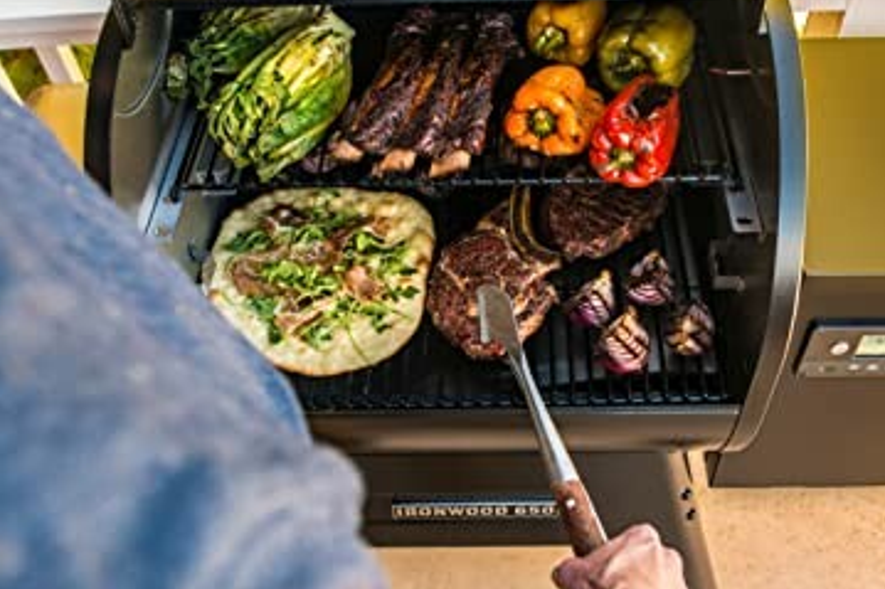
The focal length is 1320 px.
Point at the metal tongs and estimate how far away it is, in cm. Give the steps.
Location: (543, 425)
Opposite edges: (484, 287), (592, 550)
Apparent size = sqrt((592 - 484)^2 + (550 - 287)^2) = 284 px
Actual size: about 27.1 cm
Depth = focal length * actual size / apparent size = 1320 * 27.1 / 284 = 126.0 cm
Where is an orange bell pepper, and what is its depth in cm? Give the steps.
Location: (553, 112)
Opposite edges: (511, 139), (592, 89)
Apparent size = sqrt((592 - 511)^2 + (139 - 89)^2) = 95 px
Actual size: about 10.3 cm
Depth = focal length * actual size / apparent size = 1320 * 10.3 / 95 = 143.1 cm
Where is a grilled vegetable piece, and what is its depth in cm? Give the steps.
Location: (284, 97)
Opposite edges: (232, 161), (346, 25)
Apparent size = sqrt((346 - 232)^2 + (161 - 25)^2) = 177 px
Actual size: about 18.9 cm
Depth = focal length * actual size / apparent size = 1320 * 18.9 / 177 = 140.9 cm
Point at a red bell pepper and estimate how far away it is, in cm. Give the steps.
Location: (637, 134)
Opposite edges: (615, 181), (659, 82)
Apparent size = sqrt((659 - 615)^2 + (181 - 82)^2) = 108 px
Actual size: about 11.3 cm
Depth = focal length * actual size / apparent size = 1320 * 11.3 / 108 = 138.1 cm
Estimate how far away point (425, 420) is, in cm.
143.5
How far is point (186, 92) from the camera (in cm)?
145.6
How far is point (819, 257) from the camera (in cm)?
144.1
